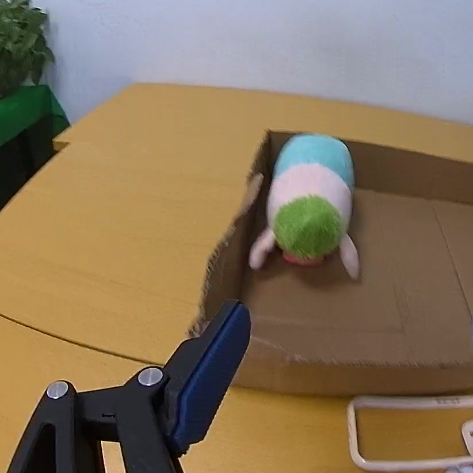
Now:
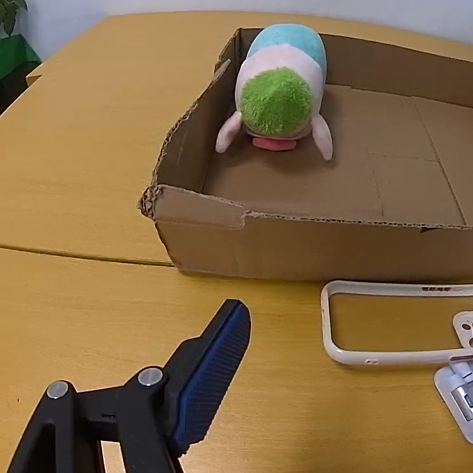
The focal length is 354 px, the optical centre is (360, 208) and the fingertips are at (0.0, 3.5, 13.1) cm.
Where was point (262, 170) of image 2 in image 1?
[292, 285]
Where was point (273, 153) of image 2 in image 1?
[302, 268]
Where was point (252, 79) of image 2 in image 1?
[286, 205]
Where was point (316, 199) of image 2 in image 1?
[343, 317]
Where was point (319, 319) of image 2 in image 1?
[346, 431]
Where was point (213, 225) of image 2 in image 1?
[259, 361]
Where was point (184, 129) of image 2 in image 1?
[224, 255]
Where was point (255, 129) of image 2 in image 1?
[287, 251]
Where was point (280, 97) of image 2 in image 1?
[313, 228]
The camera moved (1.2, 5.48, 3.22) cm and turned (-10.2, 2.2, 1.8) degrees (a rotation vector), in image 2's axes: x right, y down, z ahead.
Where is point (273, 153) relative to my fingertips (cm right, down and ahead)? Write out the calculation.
Match in image 1: (302, 268)
Lens distortion: small
Without the rotation = (302, 268) rotated by (10.2, -2.2, -1.8) degrees = (290, 207)
Parallax in y = 207 - 153 = 54 px
Pixels from centre = 207 - 208 = -1 px
Depth = (focal length · move down - pixels from centre · move ahead) / parallax = (354 · 5.48 - (-1) · 3.22) / 54 = (1939.92 - (-3.22)) / 54 = 1943.14 / 54 = 36.0 cm
Right of the camera ≈ -9.1 cm
Down from the camera ≈ -5.7 cm
Offset = (right, down, depth) - fingertips = (-9.1, -5.7, 36.0) - (0.0, 3.5, 13.1) = (-9.1, -9.2, 22.9) cm
Between the fingers? no
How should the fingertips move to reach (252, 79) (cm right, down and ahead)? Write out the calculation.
Match in image 1: (286, 205)
Lens distortion: too large to triangulate
Depth ≈ 28.1 cm
Right of the camera ≈ -9.3 cm
Down from the camera ≈ -11.1 cm
Offset = (right, down, depth) - fingertips = (-9.3, -11.1, 28.1) - (0.0, 3.5, 13.1) = (-9.3, -14.6, 15.0) cm
Between the fingers? no
